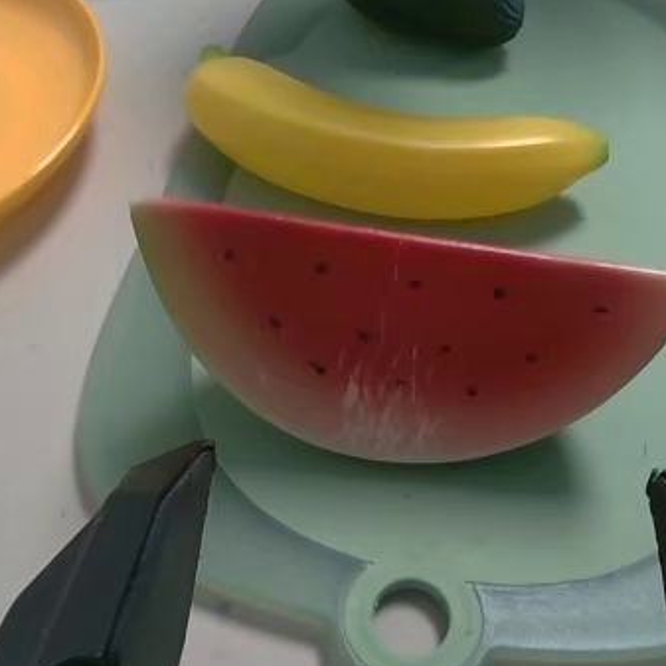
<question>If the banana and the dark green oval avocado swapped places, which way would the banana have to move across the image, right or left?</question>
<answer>right</answer>
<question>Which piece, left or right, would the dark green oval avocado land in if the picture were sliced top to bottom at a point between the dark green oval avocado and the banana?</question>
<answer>right</answer>
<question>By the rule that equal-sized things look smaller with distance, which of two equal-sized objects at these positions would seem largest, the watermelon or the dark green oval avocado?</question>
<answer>the watermelon</answer>
